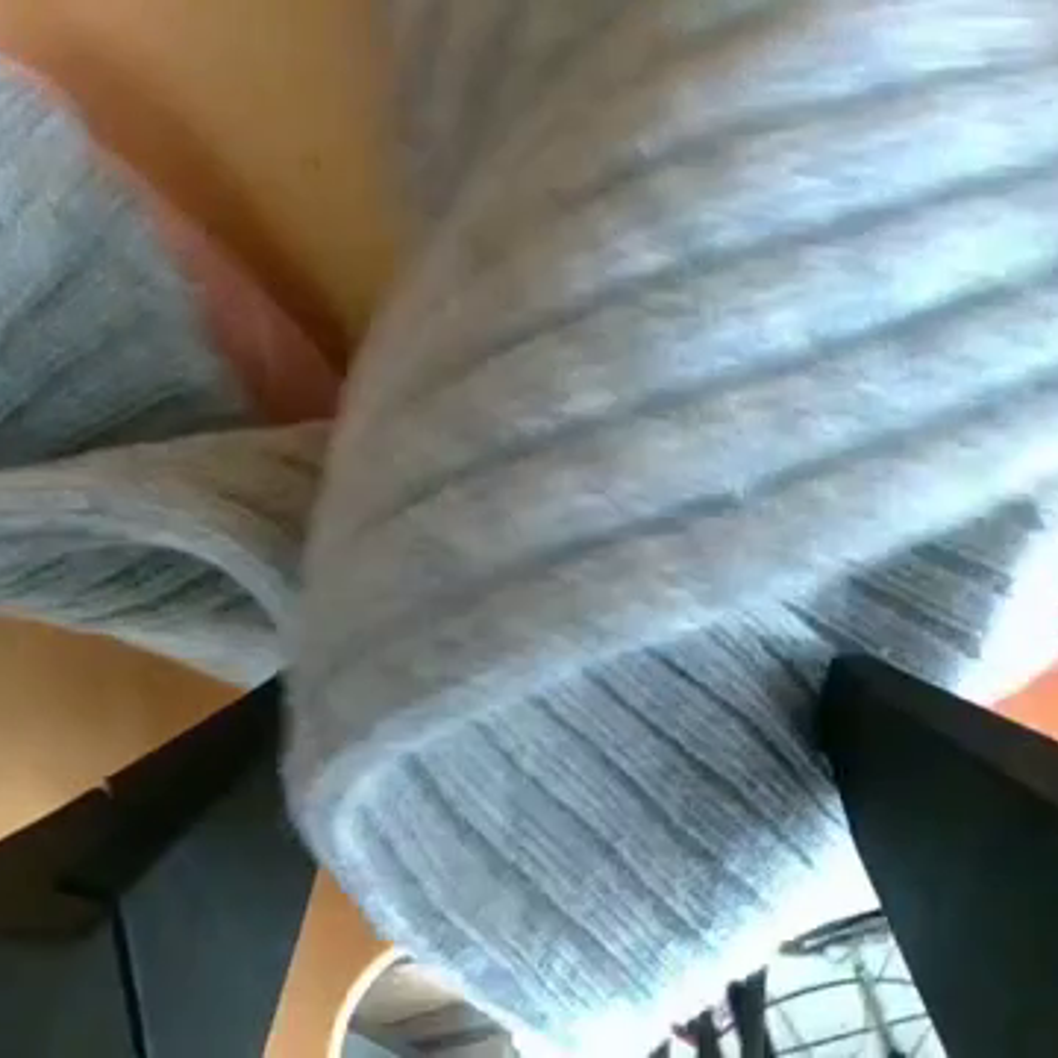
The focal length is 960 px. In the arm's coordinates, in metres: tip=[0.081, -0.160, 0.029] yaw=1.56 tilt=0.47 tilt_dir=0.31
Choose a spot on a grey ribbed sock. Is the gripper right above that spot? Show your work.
Grey ribbed sock: pixel (724, 442)
Going straight down, the gripper lands at: (598, 692)
Error right in the image ≈ 0.008 m
Error up in the image ≈ 0.040 m
Image right, in the arm's axes = (cos(yaw), sin(yaw)) = (cos(1.56), sin(1.56)) = (0.011, 1.000)
Image up, in the arm's axes = (-sin(yaw), cos(yaw)) = (-1.000, 0.011)
Move = error right × image right + error up × image up = 0.008 × (0.011, 1.000) + 0.040 × (-1.000, 0.011) = (-0.040, 0.008) m
New position = tip + move = (0.081, -0.160) + (-0.040, 0.008) = (0.041, -0.152) m
Length of the move = √((-0.040)² + 0.008²) = 0.041 m
Lined up (within 0.02 m)? 0.041 ≥ 0.02, so no
